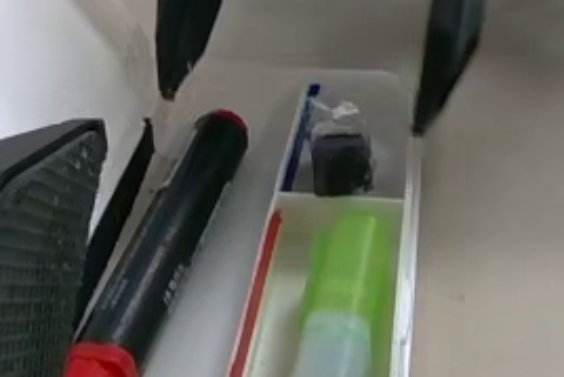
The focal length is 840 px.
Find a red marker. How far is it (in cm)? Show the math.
Pixel: (116, 338)
Edge pixels: (101, 294), (162, 322)
Apparent size = sqrt((162 - 101)^2 + (322 - 294)^2) = 67 px
Physical size ≈ 1.7 cm
Depth = focal length * physical size / apparent size = 840 * 1.7 / 67 = 21.3 cm
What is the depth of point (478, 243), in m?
0.254
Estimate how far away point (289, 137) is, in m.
0.277
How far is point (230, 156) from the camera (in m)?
0.261
